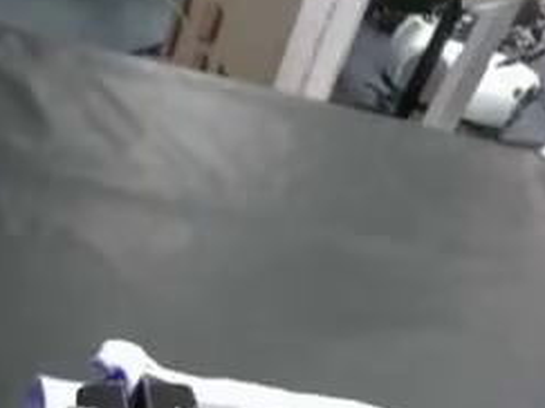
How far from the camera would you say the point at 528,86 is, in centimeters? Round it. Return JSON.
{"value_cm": 307}
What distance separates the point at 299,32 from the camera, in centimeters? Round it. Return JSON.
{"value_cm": 127}
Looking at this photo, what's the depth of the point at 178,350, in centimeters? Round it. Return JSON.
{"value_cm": 34}
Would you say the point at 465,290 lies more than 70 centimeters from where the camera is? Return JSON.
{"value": false}
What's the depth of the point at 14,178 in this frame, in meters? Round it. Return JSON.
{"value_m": 0.40}
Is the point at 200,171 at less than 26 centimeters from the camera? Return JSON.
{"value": false}
